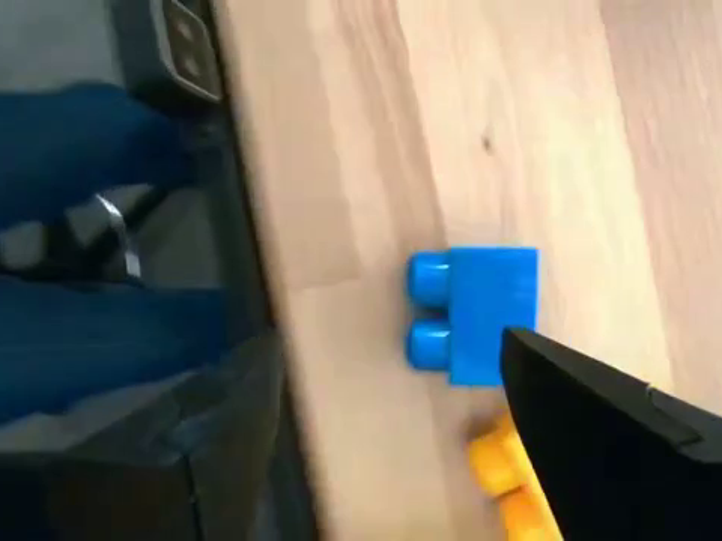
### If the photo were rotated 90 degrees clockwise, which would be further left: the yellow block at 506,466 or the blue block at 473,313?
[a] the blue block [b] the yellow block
[b]

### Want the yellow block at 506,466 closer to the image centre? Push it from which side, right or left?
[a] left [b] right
[b]

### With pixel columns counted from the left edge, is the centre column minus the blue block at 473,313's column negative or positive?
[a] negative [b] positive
[a]

